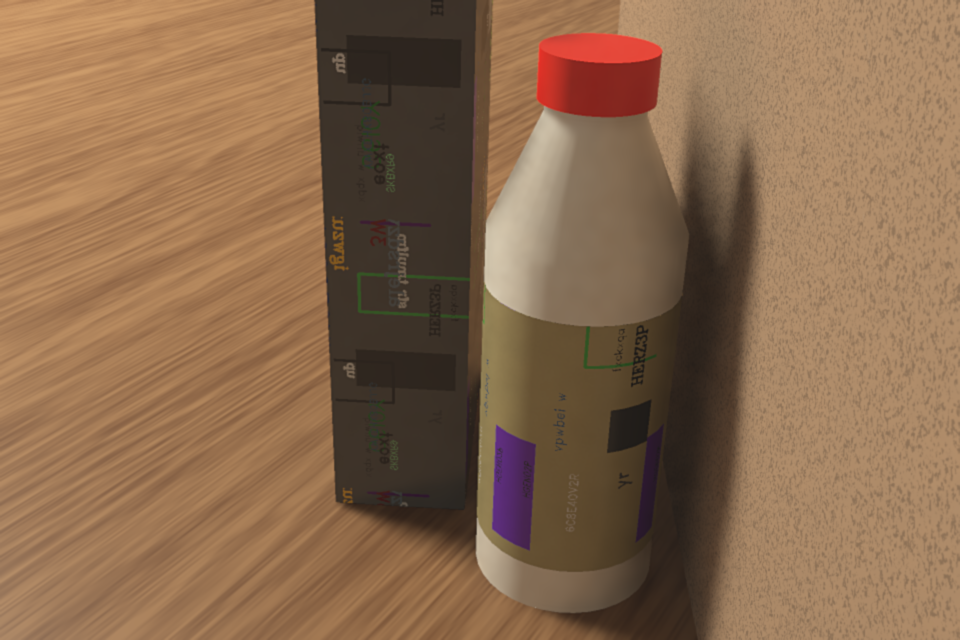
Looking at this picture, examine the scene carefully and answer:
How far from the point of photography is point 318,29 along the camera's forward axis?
0.954ft

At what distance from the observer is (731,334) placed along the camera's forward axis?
0.281 meters

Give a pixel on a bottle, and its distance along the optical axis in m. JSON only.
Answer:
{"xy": [579, 334], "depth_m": 0.277}

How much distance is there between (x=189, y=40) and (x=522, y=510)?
0.711 meters

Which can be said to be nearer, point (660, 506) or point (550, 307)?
point (550, 307)

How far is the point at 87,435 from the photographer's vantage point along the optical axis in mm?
393

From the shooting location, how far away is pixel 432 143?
303 mm

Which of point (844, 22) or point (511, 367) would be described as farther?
point (511, 367)

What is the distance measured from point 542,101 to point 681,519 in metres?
0.145

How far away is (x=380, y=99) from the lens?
0.298 metres

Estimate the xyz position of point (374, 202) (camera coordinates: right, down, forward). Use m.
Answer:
(-0.030, -0.033, 0.312)

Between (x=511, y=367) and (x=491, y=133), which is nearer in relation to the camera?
(x=511, y=367)

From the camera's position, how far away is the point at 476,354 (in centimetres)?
38.6

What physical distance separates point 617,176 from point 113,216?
0.378 m

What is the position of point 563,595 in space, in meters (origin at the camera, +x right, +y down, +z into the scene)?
(0.024, 0.078, 0.316)

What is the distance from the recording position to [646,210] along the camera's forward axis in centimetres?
27.1

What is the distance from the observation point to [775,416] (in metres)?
0.233

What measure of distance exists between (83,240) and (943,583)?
0.481m
